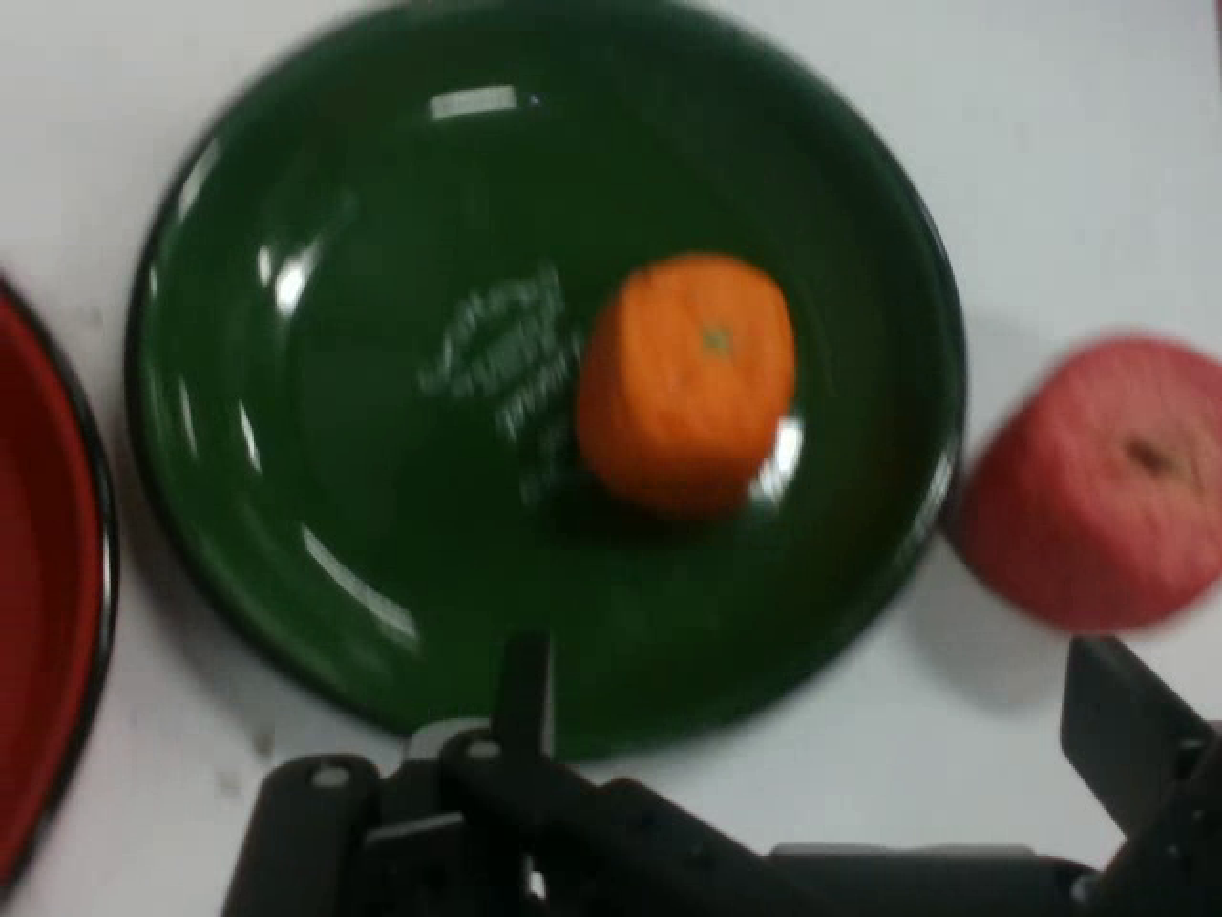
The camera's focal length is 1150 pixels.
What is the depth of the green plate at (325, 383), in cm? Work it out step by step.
Physical size ~ 22.3 cm
Edges: (126, 381), (965, 381)
Size in pixels = 965 - 126 = 839 px
Distance = focal length * physical size / size in pixels = 1150 * 22.3 / 839 = 30.6 cm
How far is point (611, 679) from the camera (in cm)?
30.3
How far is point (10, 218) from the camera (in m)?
0.336
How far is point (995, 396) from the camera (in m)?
0.349
